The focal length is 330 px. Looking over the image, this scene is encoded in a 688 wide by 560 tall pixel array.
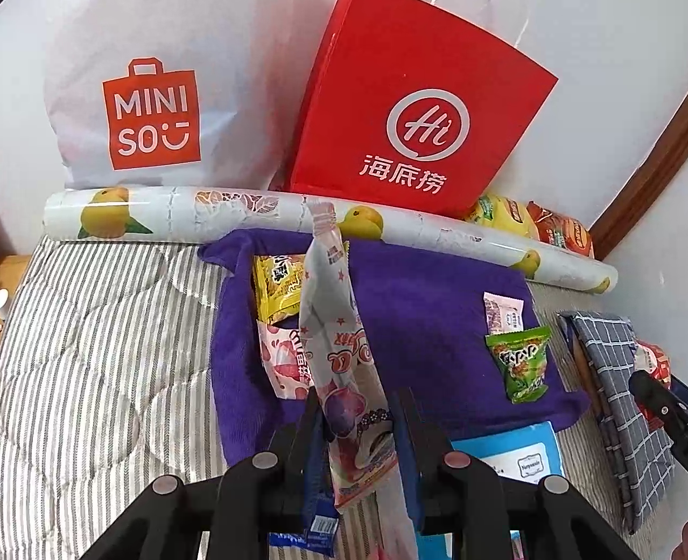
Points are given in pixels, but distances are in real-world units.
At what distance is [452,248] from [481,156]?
0.366 feet

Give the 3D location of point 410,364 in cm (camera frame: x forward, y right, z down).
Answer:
(29.5, 6.1, 7.7)

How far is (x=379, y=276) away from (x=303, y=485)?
0.951 feet

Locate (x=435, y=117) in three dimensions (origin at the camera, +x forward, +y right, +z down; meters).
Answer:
(0.286, 0.086, -0.159)

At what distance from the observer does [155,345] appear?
0.778 feet

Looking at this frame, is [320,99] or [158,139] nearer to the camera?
[158,139]

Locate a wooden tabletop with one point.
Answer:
[4,273]

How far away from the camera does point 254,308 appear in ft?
0.845

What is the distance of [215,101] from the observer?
226 mm

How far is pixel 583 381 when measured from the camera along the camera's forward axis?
35.9cm

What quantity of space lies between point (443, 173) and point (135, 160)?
31.1 centimetres

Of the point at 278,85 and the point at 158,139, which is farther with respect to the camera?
the point at 278,85

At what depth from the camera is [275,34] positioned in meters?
0.221

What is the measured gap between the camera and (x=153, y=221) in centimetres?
26.4

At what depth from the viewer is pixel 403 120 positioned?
28.8 cm

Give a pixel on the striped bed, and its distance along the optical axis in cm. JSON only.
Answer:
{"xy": [95, 370], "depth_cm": 20.6}

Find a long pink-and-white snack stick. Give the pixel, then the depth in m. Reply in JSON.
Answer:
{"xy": [335, 347], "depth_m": 0.110}

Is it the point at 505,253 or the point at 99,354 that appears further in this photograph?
the point at 505,253

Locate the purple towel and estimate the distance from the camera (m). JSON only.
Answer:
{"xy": [418, 289], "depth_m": 0.359}

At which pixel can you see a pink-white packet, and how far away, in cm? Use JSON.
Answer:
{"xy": [284, 362], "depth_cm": 23.9}

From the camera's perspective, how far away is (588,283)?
46.2cm

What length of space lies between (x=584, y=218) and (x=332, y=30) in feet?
2.181

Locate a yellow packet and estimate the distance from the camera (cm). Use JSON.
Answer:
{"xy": [275, 286], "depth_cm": 26.6}
